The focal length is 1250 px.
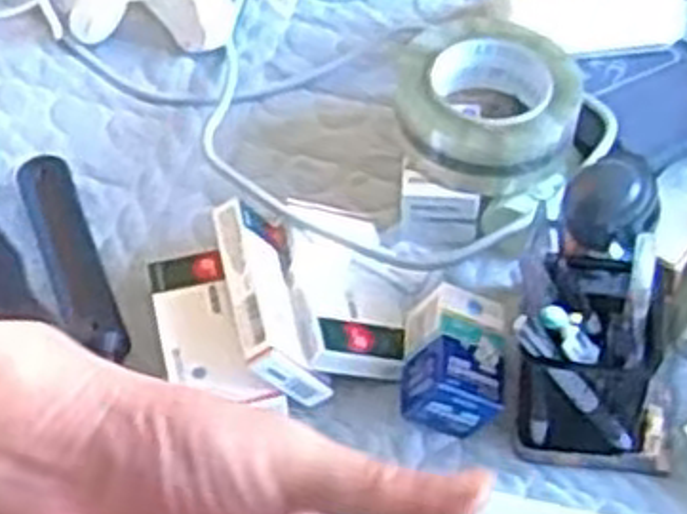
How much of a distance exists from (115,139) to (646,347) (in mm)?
418

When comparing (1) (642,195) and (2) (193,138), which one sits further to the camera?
(2) (193,138)

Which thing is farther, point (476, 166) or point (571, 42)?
point (571, 42)

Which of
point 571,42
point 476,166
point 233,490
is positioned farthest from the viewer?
point 571,42

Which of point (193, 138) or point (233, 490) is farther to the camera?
point (193, 138)

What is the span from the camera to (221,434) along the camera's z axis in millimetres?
354

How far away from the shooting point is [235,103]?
0.920m

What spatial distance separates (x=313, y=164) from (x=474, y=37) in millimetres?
145

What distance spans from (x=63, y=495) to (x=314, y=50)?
0.636 metres

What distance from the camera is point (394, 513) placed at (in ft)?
1.149

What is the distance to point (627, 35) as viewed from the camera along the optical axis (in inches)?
34.33

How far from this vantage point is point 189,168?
0.888 m

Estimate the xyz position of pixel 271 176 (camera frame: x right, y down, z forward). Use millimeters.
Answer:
(-50, -56, 886)

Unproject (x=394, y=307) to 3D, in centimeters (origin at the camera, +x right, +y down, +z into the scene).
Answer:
(3.2, 3.2, 78.4)

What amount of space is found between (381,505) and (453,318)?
1.313 feet

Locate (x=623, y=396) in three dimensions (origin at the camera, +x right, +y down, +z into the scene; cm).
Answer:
(16.0, 8.0, 70.3)

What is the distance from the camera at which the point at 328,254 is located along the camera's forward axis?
79.7 centimetres

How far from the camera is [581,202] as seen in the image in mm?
700

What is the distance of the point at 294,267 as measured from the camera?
30.99 inches

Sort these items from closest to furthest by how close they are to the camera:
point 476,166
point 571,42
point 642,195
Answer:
point 642,195 → point 476,166 → point 571,42

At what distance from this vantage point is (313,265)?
31.27 inches

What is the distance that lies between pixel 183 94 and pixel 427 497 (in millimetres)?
623
